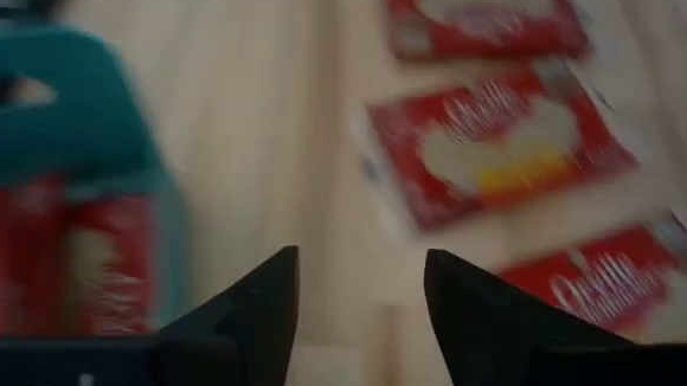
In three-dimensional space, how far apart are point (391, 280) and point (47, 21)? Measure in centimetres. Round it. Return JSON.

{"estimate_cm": 38}

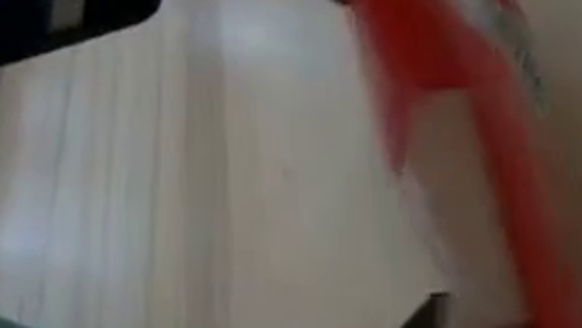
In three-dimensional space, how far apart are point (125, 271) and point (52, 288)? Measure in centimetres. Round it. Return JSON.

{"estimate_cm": 7}

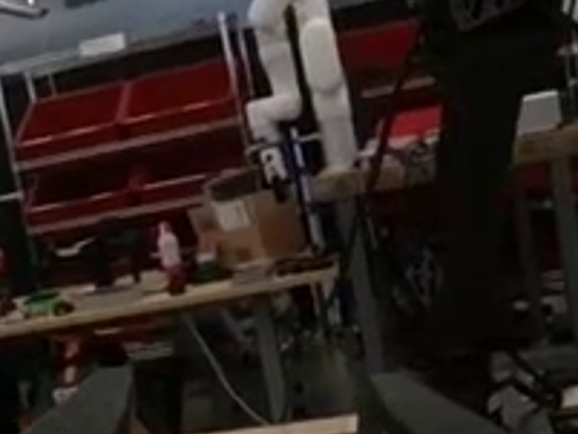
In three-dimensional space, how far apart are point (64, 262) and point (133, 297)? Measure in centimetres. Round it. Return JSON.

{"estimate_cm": 52}

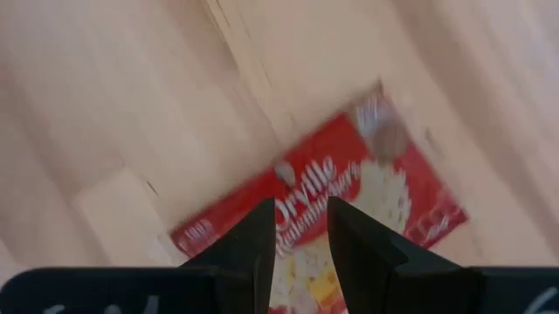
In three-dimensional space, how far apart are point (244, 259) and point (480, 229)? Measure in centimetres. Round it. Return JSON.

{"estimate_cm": 21}

